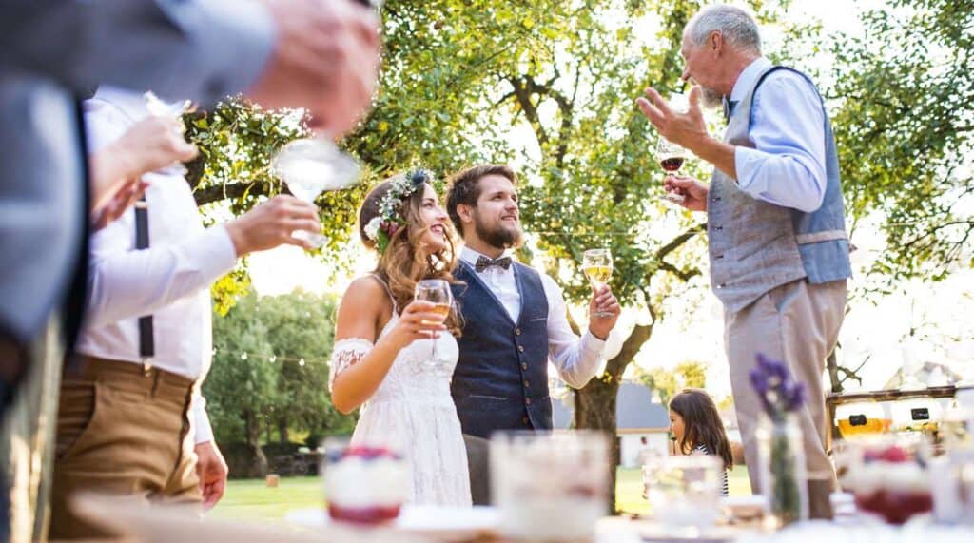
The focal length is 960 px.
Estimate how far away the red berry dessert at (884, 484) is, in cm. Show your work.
Edges: (848, 484), (931, 484)
Real span ≈ 12.5 cm
Span in pixels = 931 - 848 = 83 px
Depth = focal length · real span / span in pixels = 960 · 12.5 / 83 = 144.6 cm
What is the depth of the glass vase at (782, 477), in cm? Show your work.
Edges: (786, 415), (793, 524)
Real span ≈ 17.1 cm
Span in pixels = √((793 - 786)² + (524 - 415)²) = 109 px
Depth = focal length · real span / span in pixels = 960 · 17.1 / 109 = 150.6 cm
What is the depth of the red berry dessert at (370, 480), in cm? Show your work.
Edges: (323, 485), (407, 485)
Real span ≈ 13.1 cm
Span in pixels = 407 - 323 = 84 px
Depth = focal length · real span / span in pixels = 960 · 13.1 / 84 = 149.7 cm
